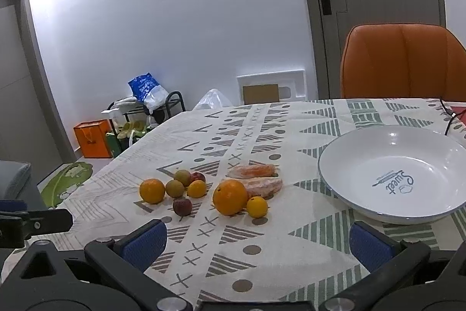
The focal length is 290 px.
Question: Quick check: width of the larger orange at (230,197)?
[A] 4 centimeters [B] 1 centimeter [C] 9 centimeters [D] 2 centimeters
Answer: A

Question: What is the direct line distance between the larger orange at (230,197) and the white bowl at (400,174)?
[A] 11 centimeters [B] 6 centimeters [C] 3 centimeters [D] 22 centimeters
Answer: D

